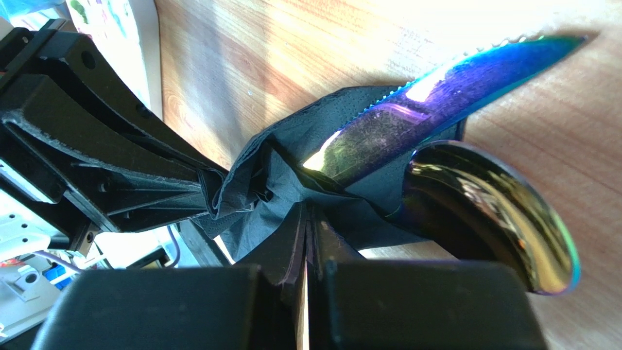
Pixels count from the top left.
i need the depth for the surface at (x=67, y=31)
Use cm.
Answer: Measured from the camera, the surface at (x=67, y=31) is 13.3 centimetres away.
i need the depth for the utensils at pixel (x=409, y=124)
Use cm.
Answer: Measured from the camera, the utensils at pixel (x=409, y=124) is 9.1 centimetres away.
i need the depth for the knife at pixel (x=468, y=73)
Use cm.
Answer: Measured from the camera, the knife at pixel (x=468, y=73) is 7.4 centimetres away.
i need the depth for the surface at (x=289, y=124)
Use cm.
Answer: Measured from the camera, the surface at (x=289, y=124) is 13.1 centimetres away.
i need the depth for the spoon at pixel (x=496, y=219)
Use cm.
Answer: Measured from the camera, the spoon at pixel (x=496, y=219) is 8.3 centimetres away.
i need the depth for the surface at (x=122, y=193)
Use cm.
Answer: Measured from the camera, the surface at (x=122, y=193) is 17.0 centimetres away.
